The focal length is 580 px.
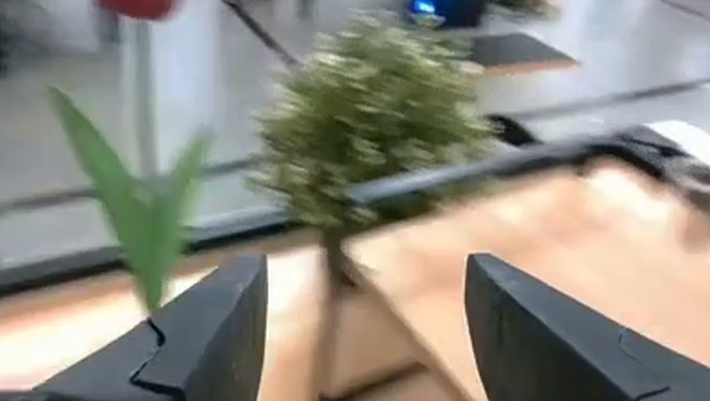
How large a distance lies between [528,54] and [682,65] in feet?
3.183

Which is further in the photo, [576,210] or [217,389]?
[576,210]

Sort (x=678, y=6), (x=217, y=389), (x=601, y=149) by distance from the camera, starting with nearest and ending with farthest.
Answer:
(x=217, y=389) < (x=601, y=149) < (x=678, y=6)

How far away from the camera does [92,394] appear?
0.185ft

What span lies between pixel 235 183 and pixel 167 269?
1789mm

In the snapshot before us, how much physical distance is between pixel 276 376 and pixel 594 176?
18.65 inches

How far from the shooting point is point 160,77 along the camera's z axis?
2570 millimetres

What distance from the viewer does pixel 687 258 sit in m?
0.357

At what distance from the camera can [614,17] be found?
404.8cm

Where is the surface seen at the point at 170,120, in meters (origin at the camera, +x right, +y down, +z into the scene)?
(-0.742, -0.320, 2.282)

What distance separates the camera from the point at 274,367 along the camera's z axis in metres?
0.425

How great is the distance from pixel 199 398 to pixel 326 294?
0.294 m

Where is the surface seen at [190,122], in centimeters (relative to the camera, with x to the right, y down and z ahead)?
(-66.3, -31.3, 228.9)

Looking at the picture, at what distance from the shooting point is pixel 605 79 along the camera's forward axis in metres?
3.132

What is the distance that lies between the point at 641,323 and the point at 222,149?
6.518ft

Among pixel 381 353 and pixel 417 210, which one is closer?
pixel 417 210

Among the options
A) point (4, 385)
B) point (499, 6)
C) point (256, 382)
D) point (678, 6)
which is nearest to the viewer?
point (256, 382)

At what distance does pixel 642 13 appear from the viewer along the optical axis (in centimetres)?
420.8

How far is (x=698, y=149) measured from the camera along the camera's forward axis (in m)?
0.774

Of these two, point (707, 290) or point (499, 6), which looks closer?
point (707, 290)

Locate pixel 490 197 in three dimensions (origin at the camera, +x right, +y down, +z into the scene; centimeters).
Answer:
(9.0, -0.2, 39.1)

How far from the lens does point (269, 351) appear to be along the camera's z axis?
436mm

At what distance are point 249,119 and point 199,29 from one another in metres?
0.993
